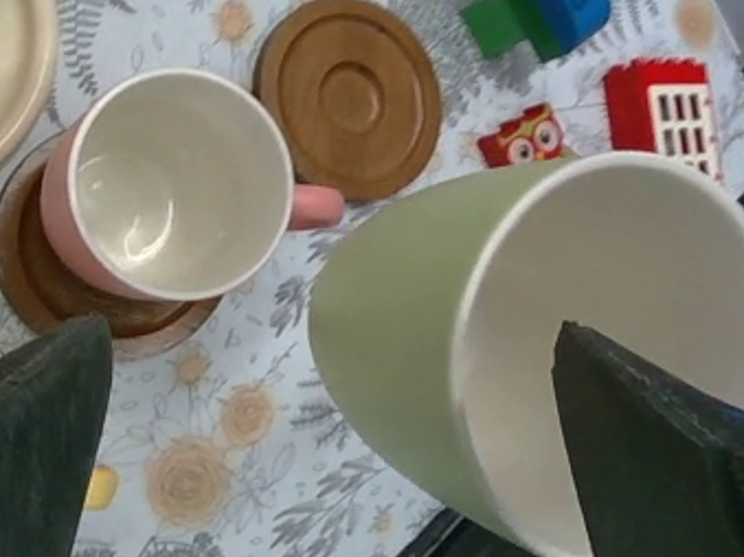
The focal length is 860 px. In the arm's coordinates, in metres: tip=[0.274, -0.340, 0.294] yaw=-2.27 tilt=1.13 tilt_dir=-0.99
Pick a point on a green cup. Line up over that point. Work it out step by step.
Green cup: at (442, 301)
Spot straight below the gripper: (26, 365)
Error right in the image ≈ 0.020 m
Error up in the image ≈ 0.008 m
Image right, in the arm's axes = (cos(yaw), sin(yaw)) = (cos(-2.27), sin(-2.27)) = (-0.644, -0.765)
Image up, in the arm's axes = (-sin(yaw), cos(yaw)) = (0.765, -0.644)
Move = error right × image right + error up × image up = 0.020 × (-0.644, -0.765) + 0.008 × (0.765, -0.644) = (-0.007, -0.020) m
New position = tip + move = (0.274, -0.340) + (-0.007, -0.020) = (0.267, -0.360) m
Length of the move = √((-0.007)² + (-0.020)²) = 0.021 m
Lined up before moving (within 0.02 m)? 0.021 ≥ 0.02, so no
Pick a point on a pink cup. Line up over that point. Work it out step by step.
Pink cup: at (170, 196)
Spot straight below the gripper: (26, 365)
Error right in the image ≈ 0.056 m
Error up in the image ≈ 0.079 m
Image right, in the arm's axes = (cos(yaw), sin(yaw)) = (cos(-2.27), sin(-2.27)) = (-0.644, -0.765)
Image up, in the arm's axes = (-sin(yaw), cos(yaw)) = (0.765, -0.644)
Move = error right × image right + error up × image up = 0.056 × (-0.644, -0.765) + 0.079 × (0.765, -0.644) = (0.024, -0.094) m
New position = tip + move = (0.274, -0.340) + (0.024, -0.094) = (0.298, -0.434) m
Length of the move = √(0.024² + (-0.094)²) = 0.097 m
Lined up before moving (within 0.02 m)? 0.097 ≥ 0.02, so no
